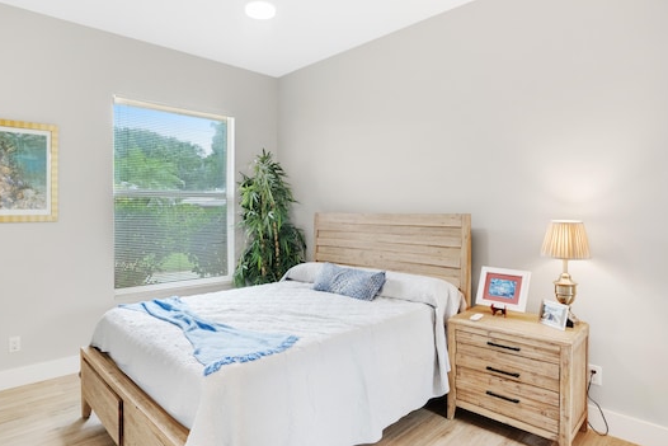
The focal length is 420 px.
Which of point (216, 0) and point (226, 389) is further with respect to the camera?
point (216, 0)

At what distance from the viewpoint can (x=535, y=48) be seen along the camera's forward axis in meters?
2.83

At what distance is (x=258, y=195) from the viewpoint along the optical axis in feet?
13.7

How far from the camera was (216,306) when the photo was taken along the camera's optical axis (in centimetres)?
280

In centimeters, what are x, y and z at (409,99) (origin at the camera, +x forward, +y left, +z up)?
(353, -63, 104)

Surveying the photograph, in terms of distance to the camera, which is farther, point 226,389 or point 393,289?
point 393,289

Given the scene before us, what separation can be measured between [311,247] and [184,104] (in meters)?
1.91

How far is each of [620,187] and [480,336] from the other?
1194mm

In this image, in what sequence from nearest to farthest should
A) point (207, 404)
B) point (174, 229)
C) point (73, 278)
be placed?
point (207, 404) → point (73, 278) → point (174, 229)

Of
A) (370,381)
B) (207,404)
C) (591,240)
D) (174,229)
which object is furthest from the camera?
(174,229)

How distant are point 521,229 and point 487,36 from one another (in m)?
1.41

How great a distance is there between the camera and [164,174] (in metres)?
3.90

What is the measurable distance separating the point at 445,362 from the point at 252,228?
226 centimetres

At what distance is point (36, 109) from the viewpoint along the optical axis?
10.0ft

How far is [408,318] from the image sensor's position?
262 cm

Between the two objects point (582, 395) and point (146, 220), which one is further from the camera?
point (146, 220)

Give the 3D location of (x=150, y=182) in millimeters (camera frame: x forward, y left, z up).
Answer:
(3812, 1729, 382)

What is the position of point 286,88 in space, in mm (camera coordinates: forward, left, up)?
(4656, 547, 1526)

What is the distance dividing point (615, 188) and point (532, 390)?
1.27m

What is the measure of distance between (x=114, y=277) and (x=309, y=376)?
97.8 inches

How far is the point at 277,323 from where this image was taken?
2439mm

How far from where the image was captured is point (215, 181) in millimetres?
4304

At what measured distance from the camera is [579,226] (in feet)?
8.21
